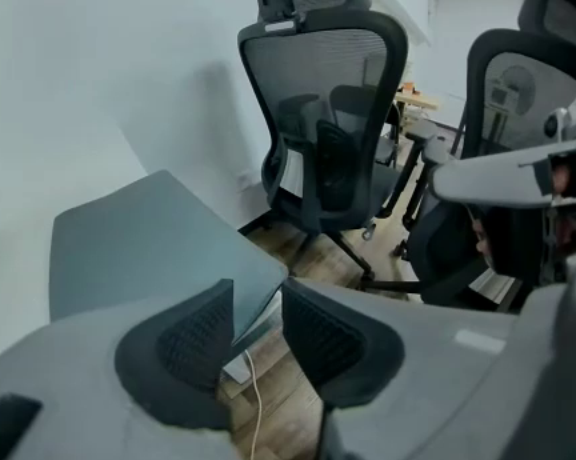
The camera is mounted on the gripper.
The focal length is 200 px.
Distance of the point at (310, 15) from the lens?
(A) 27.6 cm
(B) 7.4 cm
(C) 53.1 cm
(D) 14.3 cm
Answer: A
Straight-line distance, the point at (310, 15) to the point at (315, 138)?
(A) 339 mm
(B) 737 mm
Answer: A
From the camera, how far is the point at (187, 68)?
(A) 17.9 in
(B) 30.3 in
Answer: A
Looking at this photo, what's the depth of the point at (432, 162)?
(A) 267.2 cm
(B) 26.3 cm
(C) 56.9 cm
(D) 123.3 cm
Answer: C
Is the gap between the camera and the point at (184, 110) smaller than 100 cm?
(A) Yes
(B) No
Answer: A
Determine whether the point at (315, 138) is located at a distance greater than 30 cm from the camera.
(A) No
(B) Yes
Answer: B
